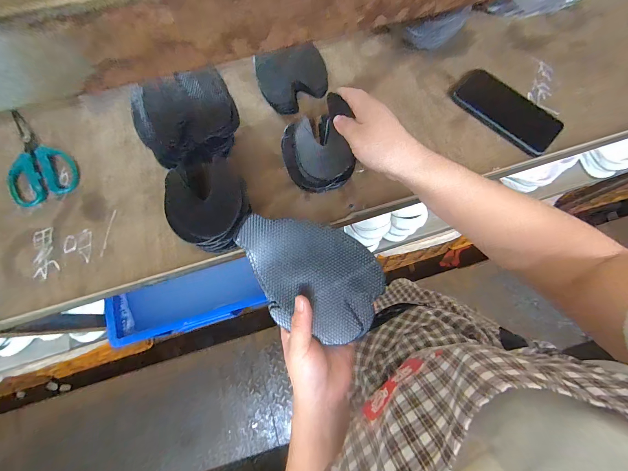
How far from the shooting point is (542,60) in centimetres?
47.0

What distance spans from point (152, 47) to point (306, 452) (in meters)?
0.34

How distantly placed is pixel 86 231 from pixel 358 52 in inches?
19.30

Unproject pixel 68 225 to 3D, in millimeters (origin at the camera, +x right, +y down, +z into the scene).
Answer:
(-334, -14, 380)

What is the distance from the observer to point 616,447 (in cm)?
13.7

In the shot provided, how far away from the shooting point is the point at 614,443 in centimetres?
13.9

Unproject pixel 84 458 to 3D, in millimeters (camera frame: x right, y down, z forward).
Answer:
(-966, 936, 1175)

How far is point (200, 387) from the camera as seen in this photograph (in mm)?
1290

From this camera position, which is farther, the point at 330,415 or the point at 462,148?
the point at 462,148

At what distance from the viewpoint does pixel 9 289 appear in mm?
351

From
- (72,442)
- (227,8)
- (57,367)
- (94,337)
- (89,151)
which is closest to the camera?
(227,8)

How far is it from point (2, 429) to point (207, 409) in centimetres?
81.7

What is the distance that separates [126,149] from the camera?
16.21 inches

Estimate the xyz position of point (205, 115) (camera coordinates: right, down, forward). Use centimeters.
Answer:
(-13.9, -15.4, 35.8)

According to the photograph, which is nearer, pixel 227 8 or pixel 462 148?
pixel 227 8

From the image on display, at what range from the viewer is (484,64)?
1.521ft

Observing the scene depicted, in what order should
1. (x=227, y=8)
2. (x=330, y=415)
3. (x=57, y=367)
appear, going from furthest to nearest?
(x=57, y=367)
(x=330, y=415)
(x=227, y=8)

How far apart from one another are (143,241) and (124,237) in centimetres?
2.6

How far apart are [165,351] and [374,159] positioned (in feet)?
5.66

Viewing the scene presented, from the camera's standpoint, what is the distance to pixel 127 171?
401mm

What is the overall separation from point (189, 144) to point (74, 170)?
0.632 feet

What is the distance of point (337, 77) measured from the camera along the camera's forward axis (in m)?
0.44

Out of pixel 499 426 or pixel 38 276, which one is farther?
pixel 38 276
